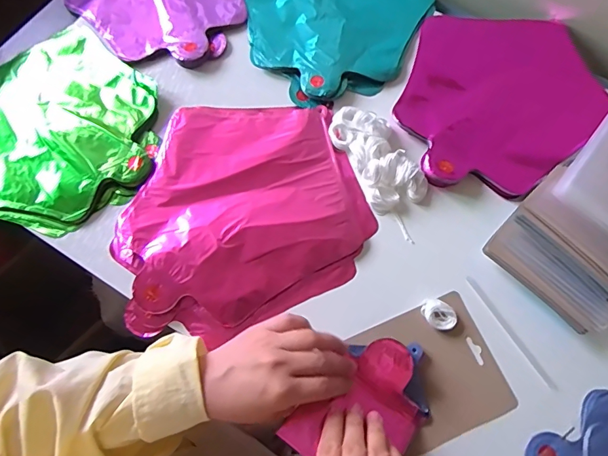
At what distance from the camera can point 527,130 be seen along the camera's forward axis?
46.3 centimetres

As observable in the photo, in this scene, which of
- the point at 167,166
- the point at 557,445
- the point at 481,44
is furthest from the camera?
the point at 481,44

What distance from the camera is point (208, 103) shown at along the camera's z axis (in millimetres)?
497

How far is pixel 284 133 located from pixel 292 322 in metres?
0.211

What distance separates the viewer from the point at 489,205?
1.473 ft

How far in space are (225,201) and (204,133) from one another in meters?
0.087

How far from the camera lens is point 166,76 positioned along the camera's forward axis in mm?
507

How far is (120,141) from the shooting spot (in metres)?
0.460

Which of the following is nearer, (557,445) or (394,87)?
(557,445)

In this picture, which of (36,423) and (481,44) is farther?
(481,44)

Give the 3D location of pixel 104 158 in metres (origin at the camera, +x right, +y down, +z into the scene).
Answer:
(-0.211, -0.073, 0.456)

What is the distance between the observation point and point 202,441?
477 millimetres

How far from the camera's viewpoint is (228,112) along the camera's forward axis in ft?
1.604

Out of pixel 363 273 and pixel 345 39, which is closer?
pixel 363 273

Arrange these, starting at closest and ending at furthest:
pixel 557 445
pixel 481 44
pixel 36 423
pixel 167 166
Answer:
1. pixel 36 423
2. pixel 557 445
3. pixel 167 166
4. pixel 481 44

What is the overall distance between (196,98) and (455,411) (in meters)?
0.424

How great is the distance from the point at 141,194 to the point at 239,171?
104 millimetres

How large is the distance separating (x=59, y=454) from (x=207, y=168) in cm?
28.4

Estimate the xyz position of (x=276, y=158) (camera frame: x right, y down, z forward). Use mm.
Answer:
(-30, -75, 464)

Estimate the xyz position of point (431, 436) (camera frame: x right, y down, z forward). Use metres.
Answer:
(0.113, 0.185, 0.383)

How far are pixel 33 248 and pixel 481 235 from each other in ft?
2.939

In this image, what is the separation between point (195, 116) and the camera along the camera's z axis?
483 millimetres

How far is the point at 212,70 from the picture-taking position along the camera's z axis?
0.514m
